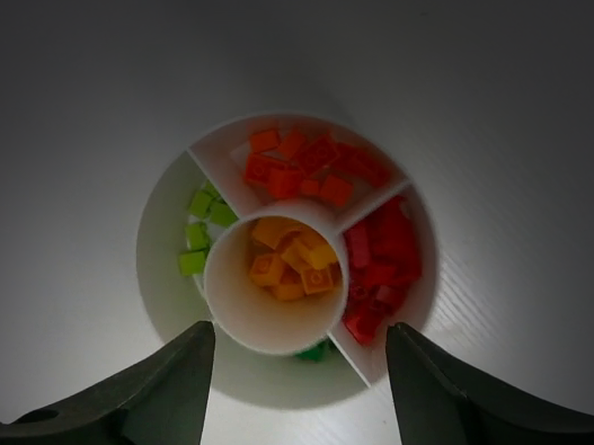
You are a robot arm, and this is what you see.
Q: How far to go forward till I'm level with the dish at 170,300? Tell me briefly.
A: 6.6 cm or so.
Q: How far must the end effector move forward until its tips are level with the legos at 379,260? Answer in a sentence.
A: It's 8.3 cm.
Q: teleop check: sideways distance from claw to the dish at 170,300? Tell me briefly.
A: Just about 7.2 cm to the left.
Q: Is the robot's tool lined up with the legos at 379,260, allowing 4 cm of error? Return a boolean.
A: false
